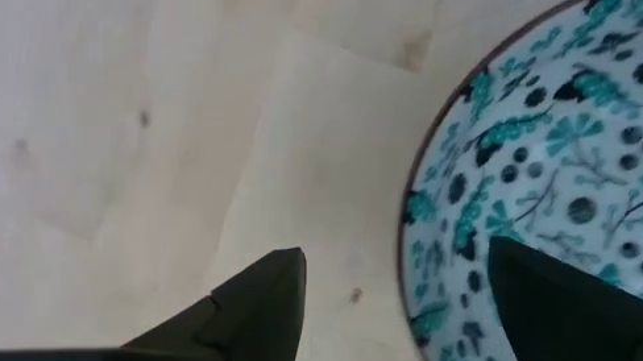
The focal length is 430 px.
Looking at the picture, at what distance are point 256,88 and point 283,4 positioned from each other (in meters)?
0.03

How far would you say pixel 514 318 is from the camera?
90 millimetres

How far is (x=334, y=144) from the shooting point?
0.15 meters

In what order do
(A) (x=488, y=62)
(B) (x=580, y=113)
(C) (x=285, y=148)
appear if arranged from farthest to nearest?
(C) (x=285, y=148) → (B) (x=580, y=113) → (A) (x=488, y=62)

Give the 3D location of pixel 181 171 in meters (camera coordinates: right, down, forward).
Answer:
(-0.051, -0.003, 0.160)

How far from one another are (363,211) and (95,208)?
102 mm

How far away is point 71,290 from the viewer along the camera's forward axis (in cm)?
17.6

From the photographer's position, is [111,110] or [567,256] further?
[111,110]

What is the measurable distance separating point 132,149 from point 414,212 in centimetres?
11.3

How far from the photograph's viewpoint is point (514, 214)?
0.14 m

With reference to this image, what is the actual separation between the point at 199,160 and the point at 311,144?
42mm

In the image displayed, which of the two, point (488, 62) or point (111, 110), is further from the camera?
point (111, 110)

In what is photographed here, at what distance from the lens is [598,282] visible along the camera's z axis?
74mm

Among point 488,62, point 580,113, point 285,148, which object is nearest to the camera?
point 488,62

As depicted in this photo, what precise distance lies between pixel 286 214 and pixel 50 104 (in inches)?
3.76

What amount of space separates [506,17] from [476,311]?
0.09 m

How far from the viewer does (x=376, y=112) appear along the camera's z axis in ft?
0.48

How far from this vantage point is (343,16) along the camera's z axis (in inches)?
5.59

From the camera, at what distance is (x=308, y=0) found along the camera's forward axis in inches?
5.63

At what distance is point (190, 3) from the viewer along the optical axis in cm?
14.9

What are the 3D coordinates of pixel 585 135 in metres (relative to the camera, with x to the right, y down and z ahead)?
(0.084, -0.014, 0.128)

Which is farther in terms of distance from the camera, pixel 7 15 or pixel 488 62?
pixel 7 15

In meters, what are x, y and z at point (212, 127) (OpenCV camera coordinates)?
(-0.038, -0.019, 0.155)
